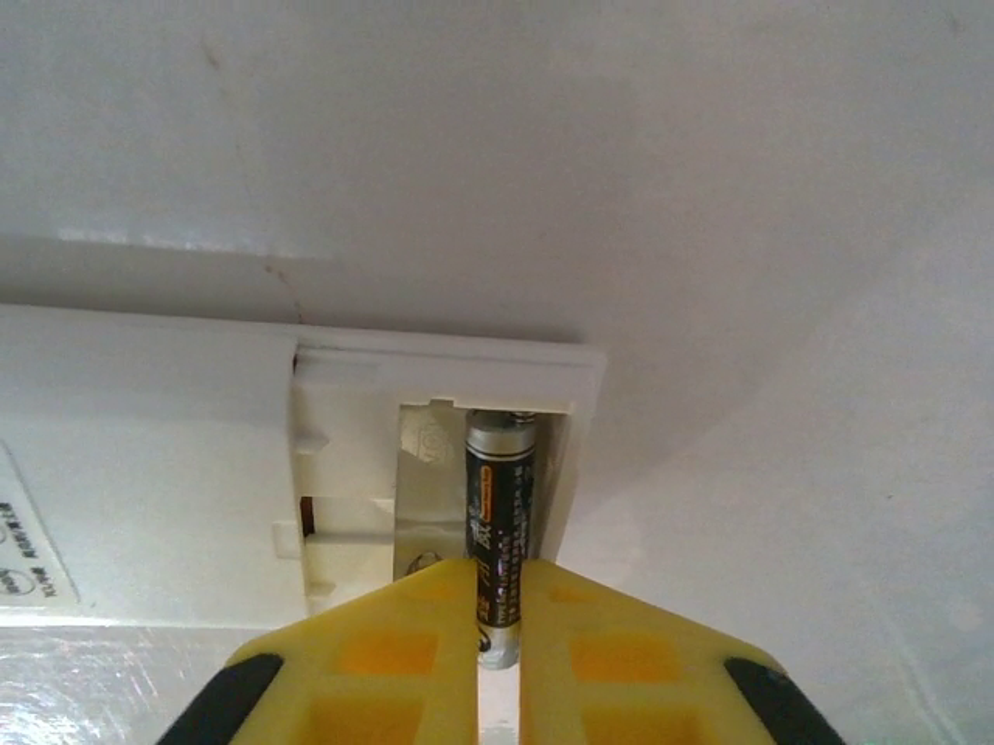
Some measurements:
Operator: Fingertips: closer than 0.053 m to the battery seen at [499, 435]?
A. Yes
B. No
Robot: A. Yes
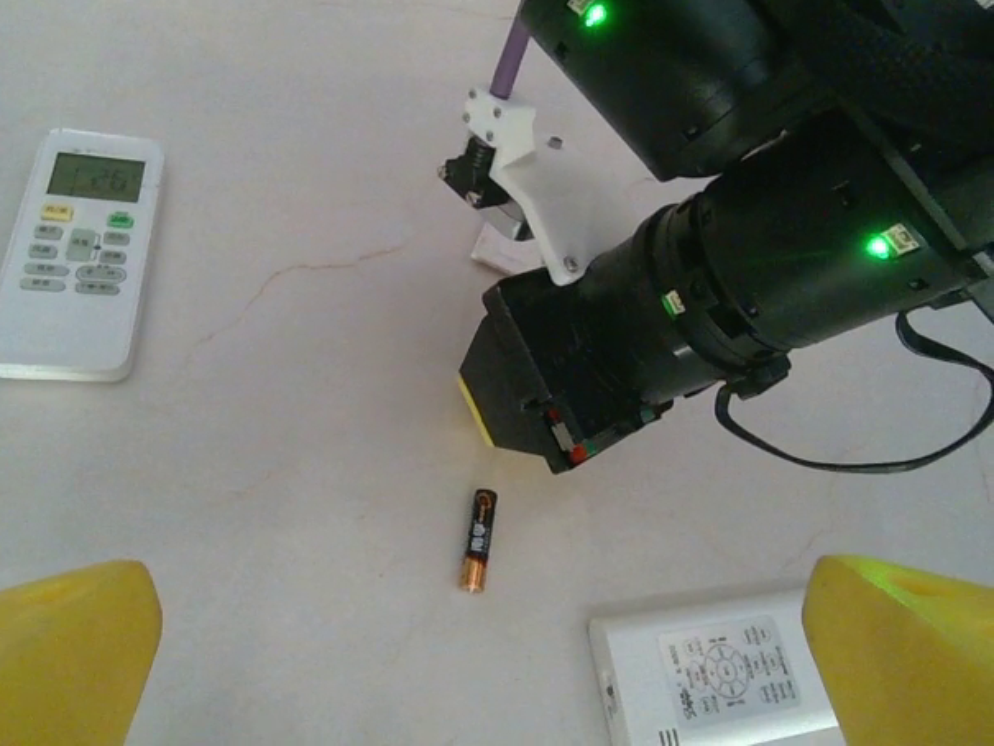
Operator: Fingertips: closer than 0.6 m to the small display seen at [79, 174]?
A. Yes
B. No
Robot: A. Yes
